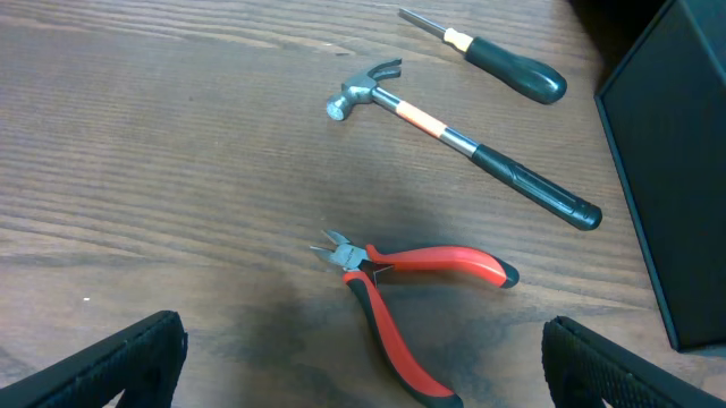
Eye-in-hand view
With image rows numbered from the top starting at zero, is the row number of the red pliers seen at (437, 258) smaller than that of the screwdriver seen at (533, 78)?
No

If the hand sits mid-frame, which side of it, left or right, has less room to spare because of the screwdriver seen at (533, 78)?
Right

